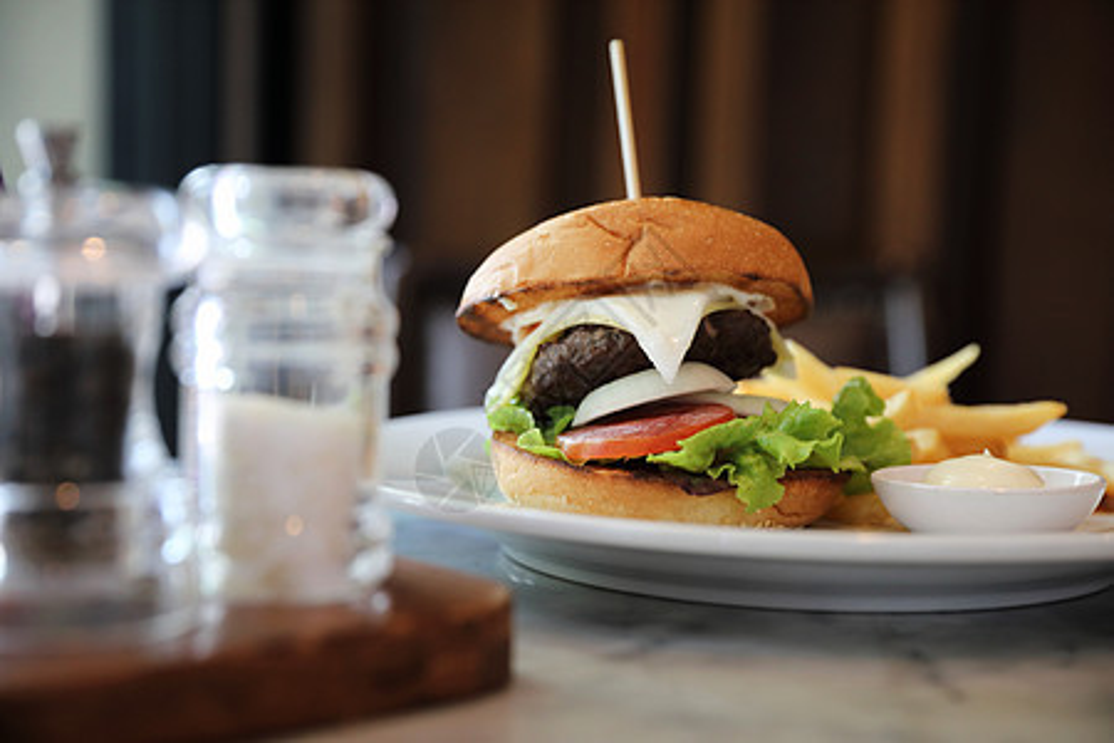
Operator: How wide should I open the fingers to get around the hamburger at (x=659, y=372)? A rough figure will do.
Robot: Probably around 10 centimeters.
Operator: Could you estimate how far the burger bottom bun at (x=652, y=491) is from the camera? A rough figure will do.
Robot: 60 centimeters or so.
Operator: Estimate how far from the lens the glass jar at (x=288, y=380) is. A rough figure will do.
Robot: Close to 45 centimeters.
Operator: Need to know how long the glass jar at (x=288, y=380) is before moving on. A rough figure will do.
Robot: I'd put the glass jar at (x=288, y=380) at 10 centimeters.
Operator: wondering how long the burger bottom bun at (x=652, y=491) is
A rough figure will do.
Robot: around 10 centimeters
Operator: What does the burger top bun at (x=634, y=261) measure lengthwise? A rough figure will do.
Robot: Probably 10 centimeters.
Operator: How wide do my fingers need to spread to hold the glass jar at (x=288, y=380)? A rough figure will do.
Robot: Around 5 centimeters, I'd say.
